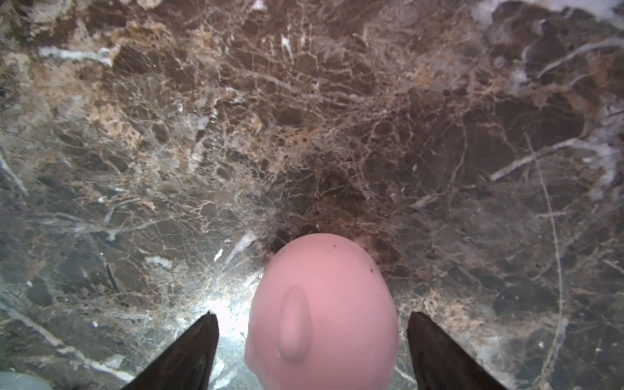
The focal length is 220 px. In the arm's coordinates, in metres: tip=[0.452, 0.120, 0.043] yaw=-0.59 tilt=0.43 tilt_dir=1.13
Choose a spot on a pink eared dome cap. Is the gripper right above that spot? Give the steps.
Pink eared dome cap: pixel (320, 314)
Spot straight below the gripper: (310, 325)
Offset right in the image: about 0.005 m
Offset up in the image: about 0.016 m
Image right, in the arm's axes = (cos(yaw), sin(yaw)) = (cos(-0.59), sin(-0.59)) = (0.831, -0.556)
Image up, in the arm's axes = (-sin(yaw), cos(yaw)) = (0.556, 0.831)
Move = offset right * image right + offset up * image up = 0.005 * (0.831, -0.556) + 0.016 * (0.556, 0.831) = (0.013, 0.011) m
Goal = tip + move = (0.452, 0.120) + (0.013, 0.011) = (0.465, 0.131) m
Distance to move = sqrt(0.013^2 + 0.011^2) = 0.017 m
Lined up (within 0.02 m)? 0.017 < 0.02, so yes
